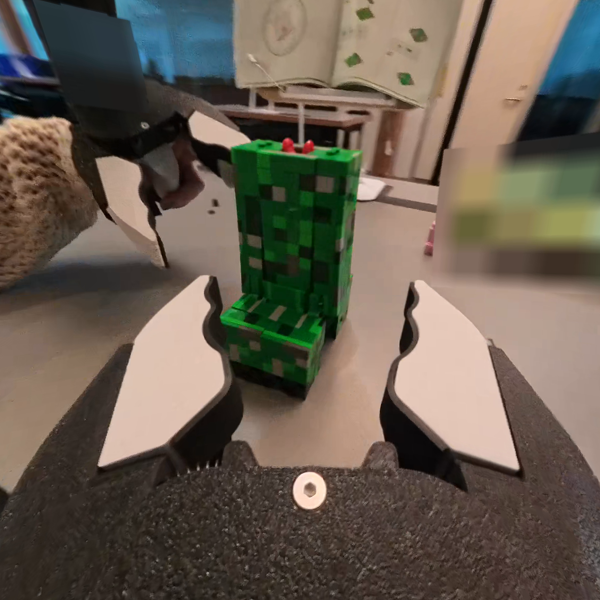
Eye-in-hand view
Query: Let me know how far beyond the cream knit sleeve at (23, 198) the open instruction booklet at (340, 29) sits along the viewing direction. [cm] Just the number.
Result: 22.0
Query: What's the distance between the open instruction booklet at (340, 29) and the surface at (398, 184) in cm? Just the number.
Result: 30.3
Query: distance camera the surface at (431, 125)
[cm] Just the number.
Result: 322.1
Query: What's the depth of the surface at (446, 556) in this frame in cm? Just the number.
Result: 4.2
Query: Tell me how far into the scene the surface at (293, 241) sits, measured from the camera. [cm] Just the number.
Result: 16.7
